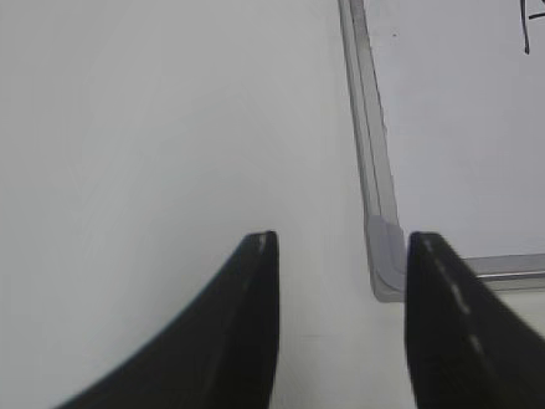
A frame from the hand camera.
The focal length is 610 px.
- What's the along-axis gap between the gripper tips and the large white dry-erase blackboard at (482, 160)?
- Approximately 26.3 cm
- need to line the fingers up with the large white dry-erase blackboard at (482, 160), which way, left or right?
- Right
